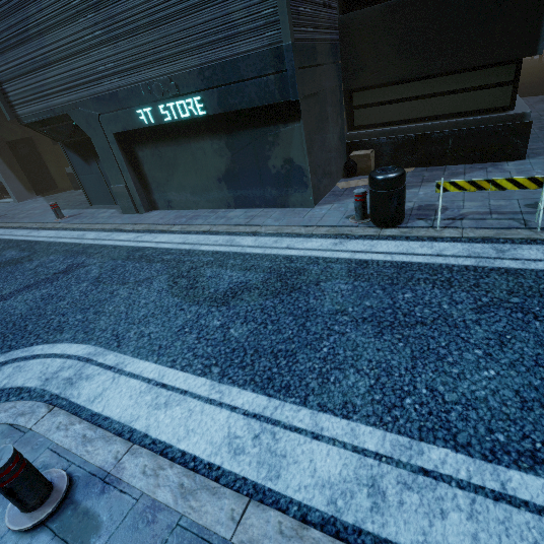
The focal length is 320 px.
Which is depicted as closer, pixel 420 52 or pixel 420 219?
pixel 420 219

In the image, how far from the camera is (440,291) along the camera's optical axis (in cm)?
394

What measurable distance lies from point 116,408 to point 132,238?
5.46 meters

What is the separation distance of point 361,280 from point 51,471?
3.92 metres

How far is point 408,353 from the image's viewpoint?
3.20 metres

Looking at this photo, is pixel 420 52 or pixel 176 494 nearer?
pixel 176 494

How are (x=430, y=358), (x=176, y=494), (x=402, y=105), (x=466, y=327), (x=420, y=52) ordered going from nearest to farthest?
(x=176, y=494) → (x=430, y=358) → (x=466, y=327) → (x=420, y=52) → (x=402, y=105)

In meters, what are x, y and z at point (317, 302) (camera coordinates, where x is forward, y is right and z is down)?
(4.24, 0.60, 0.41)

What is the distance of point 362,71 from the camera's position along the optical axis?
25.9 feet

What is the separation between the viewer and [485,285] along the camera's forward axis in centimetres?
387

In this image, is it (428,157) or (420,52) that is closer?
(420,52)

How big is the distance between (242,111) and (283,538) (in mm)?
7018

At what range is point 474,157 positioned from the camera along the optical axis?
7665mm

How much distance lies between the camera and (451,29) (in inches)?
267

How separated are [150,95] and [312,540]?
8.32 metres

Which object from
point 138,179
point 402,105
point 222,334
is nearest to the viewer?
point 222,334

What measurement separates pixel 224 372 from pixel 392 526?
2.01 m

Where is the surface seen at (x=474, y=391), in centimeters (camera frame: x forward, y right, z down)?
(271, 173, 102)

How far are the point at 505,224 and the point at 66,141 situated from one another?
12.1 metres

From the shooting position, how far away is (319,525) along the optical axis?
212 centimetres

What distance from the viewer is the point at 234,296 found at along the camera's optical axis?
4774mm

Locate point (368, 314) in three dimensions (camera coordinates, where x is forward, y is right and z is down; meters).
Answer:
(3.85, 1.17, 0.51)

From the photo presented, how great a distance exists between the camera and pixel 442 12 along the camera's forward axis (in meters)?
6.73
